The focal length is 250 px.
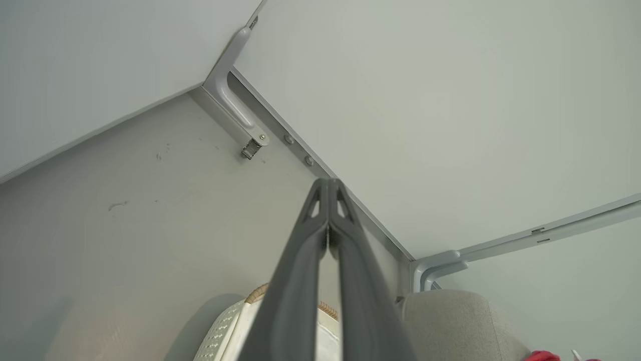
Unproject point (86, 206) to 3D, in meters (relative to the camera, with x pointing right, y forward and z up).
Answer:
(-0.323, 0.327, -0.047)

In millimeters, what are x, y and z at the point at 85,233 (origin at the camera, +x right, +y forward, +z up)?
(-313, 315, -81)

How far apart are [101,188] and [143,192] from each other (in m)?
0.054

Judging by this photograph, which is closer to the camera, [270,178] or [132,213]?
[132,213]

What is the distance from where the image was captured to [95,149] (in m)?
0.359

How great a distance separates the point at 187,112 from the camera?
496 mm

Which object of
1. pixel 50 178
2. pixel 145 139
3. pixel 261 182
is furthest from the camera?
pixel 261 182

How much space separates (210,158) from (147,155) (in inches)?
4.37

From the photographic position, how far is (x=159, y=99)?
0.451m

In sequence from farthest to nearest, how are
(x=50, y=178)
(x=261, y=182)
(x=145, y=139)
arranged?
(x=261, y=182) → (x=145, y=139) → (x=50, y=178)

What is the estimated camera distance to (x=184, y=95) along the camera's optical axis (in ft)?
1.664

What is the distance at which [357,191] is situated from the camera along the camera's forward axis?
79.8 cm

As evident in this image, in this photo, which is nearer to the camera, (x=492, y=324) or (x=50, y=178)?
(x=50, y=178)

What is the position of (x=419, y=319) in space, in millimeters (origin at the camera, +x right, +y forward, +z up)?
(219, 534, -323)

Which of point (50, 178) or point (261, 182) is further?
point (261, 182)

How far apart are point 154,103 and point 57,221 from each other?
9.52 inches

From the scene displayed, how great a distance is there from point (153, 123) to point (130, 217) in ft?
0.576

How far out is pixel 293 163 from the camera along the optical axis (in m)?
0.680

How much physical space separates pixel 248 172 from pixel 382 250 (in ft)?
1.788

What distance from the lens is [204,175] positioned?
0.475 meters

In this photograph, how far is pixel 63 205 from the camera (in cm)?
31.0

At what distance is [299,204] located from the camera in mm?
639

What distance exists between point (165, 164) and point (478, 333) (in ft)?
2.202
